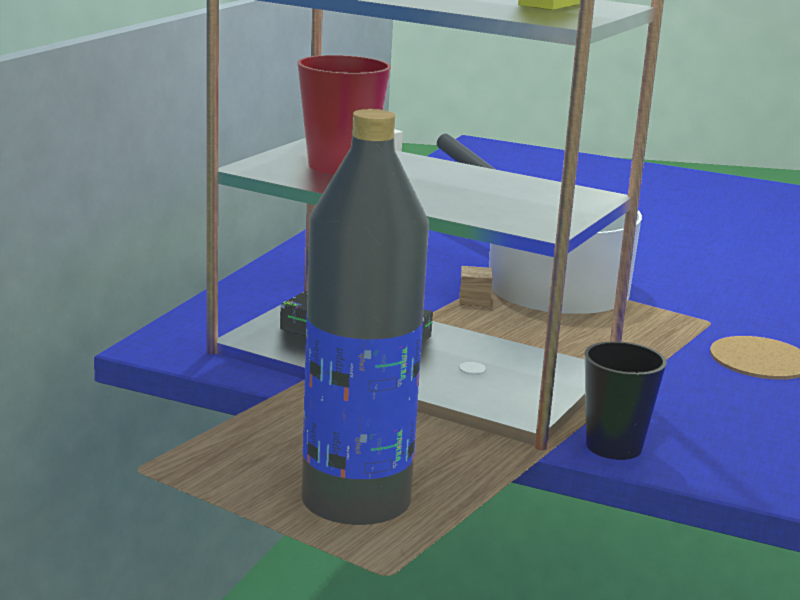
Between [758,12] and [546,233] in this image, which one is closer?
[546,233]

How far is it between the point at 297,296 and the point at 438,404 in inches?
9.06

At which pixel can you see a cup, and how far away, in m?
(337,102), 1.191 m

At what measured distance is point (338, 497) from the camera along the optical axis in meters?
0.988

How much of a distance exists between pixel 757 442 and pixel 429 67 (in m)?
3.530

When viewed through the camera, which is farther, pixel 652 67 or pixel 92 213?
pixel 92 213

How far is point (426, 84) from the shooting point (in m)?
4.580

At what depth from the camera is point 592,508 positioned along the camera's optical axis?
2291 millimetres

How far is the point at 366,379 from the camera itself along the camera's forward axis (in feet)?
3.118

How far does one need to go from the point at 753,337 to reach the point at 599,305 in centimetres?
16.9

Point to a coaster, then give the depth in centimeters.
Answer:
(757, 357), 133.8 centimeters

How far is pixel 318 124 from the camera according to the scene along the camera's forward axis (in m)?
1.208

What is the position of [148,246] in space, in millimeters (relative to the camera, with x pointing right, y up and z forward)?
(-309, 66, 1588)

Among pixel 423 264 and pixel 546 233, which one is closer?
pixel 423 264

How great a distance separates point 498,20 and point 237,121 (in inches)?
30.19

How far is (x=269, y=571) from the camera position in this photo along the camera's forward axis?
2.051m

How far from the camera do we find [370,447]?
97.1 centimetres

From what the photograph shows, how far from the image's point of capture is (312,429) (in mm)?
985

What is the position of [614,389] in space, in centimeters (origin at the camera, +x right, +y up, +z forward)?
(18.0, -7.5, 108.8)
